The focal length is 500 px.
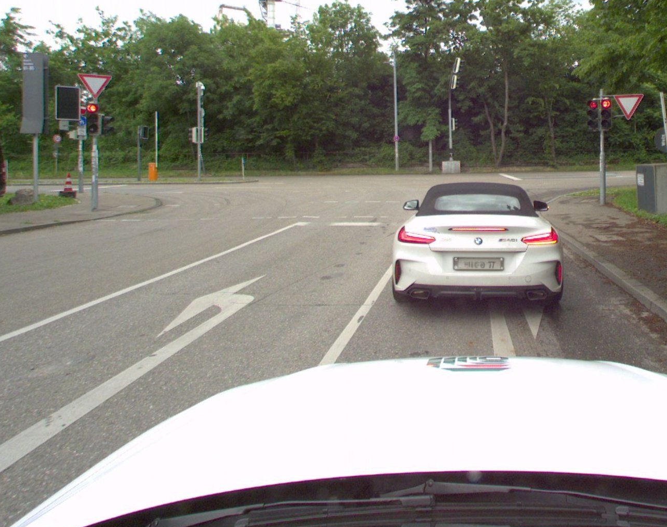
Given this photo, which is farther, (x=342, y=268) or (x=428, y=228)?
(x=342, y=268)

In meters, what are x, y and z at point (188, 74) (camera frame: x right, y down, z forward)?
(-11.04, -14.70, 41.31)

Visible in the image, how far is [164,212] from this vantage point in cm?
1784

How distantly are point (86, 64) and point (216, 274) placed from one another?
49.1m

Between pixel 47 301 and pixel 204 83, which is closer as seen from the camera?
pixel 47 301

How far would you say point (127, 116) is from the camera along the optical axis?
48.6 metres

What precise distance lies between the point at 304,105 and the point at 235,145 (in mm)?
7514

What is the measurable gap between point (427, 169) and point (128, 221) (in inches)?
1112

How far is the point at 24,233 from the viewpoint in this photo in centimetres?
1356

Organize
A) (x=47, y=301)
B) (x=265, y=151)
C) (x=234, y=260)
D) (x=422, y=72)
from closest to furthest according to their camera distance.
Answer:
1. (x=47, y=301)
2. (x=234, y=260)
3. (x=422, y=72)
4. (x=265, y=151)

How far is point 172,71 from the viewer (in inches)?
1610

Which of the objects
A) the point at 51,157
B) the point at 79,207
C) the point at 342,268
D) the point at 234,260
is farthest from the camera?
the point at 51,157

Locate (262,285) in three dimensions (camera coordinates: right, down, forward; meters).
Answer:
(-0.82, 0.24, 6.95)

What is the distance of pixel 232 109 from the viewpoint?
41093 millimetres

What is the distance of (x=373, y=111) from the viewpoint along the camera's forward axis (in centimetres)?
4211

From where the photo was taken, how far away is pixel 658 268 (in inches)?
235

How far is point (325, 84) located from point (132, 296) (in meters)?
38.6

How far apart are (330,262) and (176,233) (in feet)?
17.5

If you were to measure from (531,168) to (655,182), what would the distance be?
28169 millimetres

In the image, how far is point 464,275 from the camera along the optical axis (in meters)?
4.78

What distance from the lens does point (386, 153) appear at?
1607 inches

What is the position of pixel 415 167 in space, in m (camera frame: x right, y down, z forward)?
(6.59, -7.60, 40.04)
